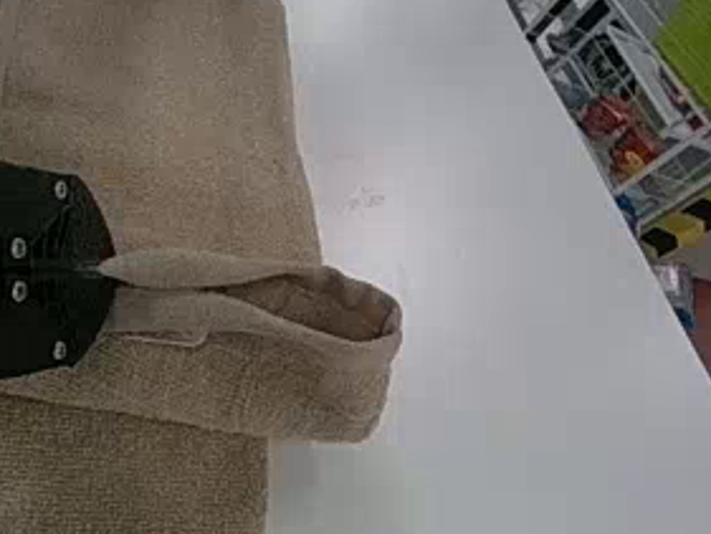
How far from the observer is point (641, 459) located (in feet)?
1.20

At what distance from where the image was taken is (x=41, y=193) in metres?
0.15

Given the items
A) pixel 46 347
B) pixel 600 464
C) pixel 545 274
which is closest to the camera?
pixel 46 347

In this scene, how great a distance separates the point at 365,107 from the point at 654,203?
156.4cm

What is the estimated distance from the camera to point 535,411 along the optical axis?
338 millimetres

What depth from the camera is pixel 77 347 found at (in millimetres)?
169

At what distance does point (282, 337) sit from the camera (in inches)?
9.28

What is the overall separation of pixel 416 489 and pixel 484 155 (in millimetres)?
293

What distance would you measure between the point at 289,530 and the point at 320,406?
52 mm

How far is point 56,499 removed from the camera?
0.20 meters

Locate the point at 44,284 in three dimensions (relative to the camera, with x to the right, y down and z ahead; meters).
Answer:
(-0.093, 0.005, 0.155)

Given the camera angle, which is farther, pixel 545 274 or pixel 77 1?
pixel 545 274

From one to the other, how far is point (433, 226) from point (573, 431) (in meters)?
0.15

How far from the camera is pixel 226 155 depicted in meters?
0.29

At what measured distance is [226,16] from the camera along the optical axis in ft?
1.15

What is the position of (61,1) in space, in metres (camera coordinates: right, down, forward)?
(-0.163, -0.148, 0.288)

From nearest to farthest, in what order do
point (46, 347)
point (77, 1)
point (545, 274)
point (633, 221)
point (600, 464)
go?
point (46, 347) < point (77, 1) < point (600, 464) < point (545, 274) < point (633, 221)

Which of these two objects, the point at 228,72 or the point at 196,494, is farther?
the point at 228,72

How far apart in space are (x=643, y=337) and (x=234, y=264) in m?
0.35

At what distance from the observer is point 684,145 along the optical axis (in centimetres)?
150.3

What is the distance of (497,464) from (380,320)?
0.375ft

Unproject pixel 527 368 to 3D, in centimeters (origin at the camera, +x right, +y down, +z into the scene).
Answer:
(10.6, 6.3, 35.5)

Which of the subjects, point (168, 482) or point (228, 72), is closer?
point (168, 482)
